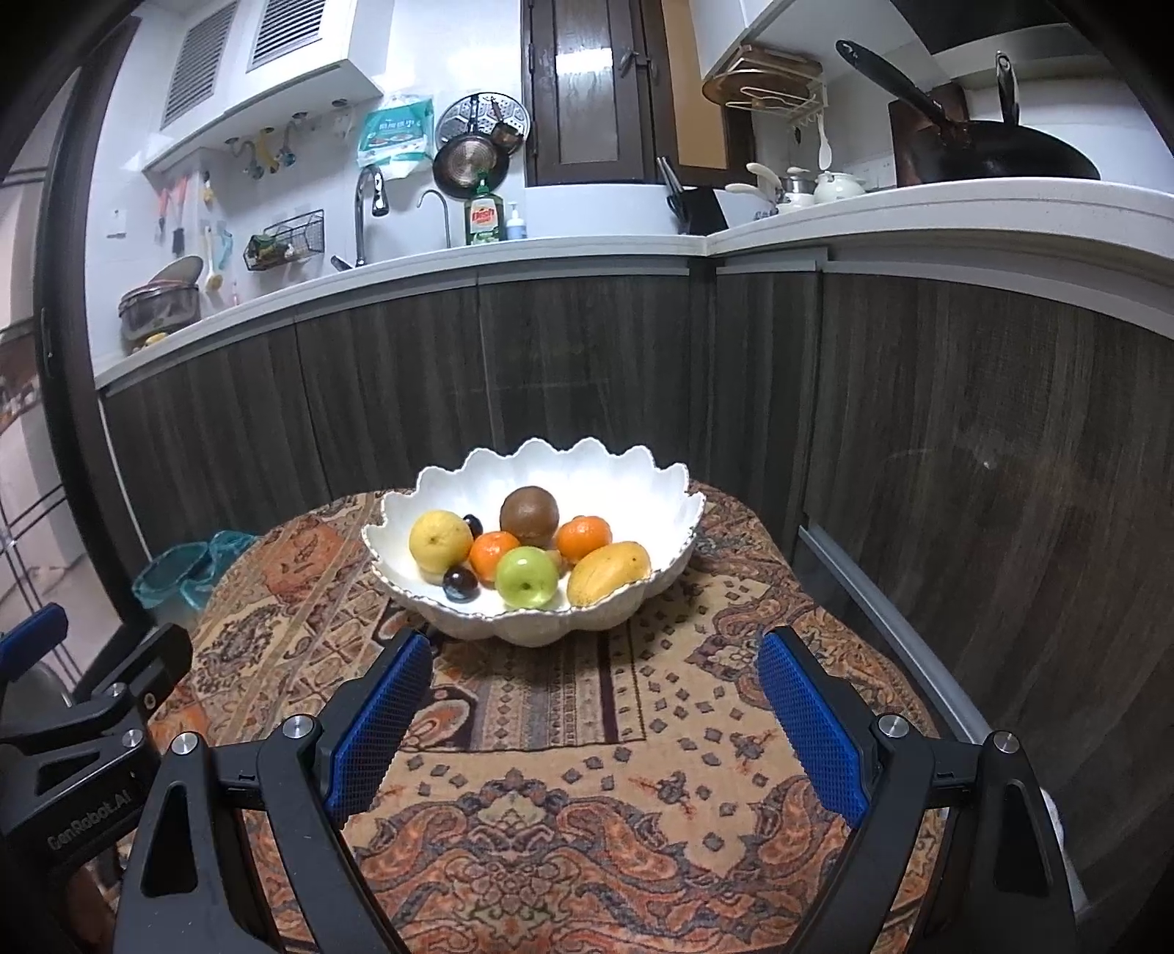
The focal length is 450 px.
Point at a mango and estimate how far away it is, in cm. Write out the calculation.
Location: (609, 571)
Edges: (566, 589), (647, 552)
Size in pixels = sqrt((647 - 566)^2 + (589 - 552)^2) = 89 px
Real size: about 6.7 cm
Depth = focal length * real size / size in pixels = 450 * 6.7 / 89 = 33.9 cm
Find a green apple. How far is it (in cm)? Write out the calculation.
Location: (526, 577)
Edges: (494, 577), (560, 577)
Size in pixels = 560 - 494 = 66 px
Real size: about 4.9 cm
Depth = focal length * real size / size in pixels = 450 * 4.9 / 66 = 33.4 cm
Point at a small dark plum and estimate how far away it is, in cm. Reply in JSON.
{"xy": [459, 583], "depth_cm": 34.4}
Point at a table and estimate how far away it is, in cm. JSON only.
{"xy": [661, 770], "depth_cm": 21.5}
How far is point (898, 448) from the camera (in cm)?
35.2
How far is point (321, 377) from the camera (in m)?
0.780
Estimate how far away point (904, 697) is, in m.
0.229
